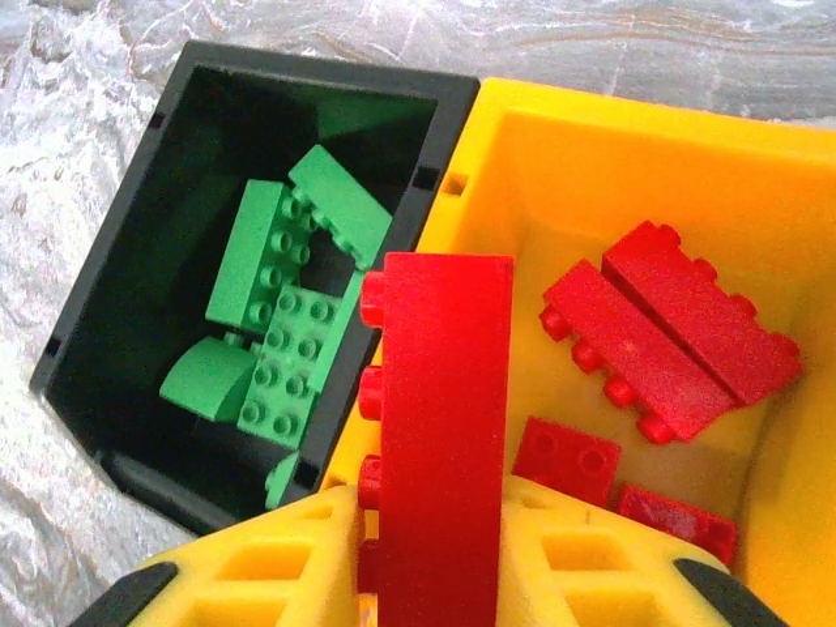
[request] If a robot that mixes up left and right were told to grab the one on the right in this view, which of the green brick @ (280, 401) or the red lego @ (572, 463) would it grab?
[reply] The green brick
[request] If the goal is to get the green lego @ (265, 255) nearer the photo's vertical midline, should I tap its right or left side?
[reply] Left
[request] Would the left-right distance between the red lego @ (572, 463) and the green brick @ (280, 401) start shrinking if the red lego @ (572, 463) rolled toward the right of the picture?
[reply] No
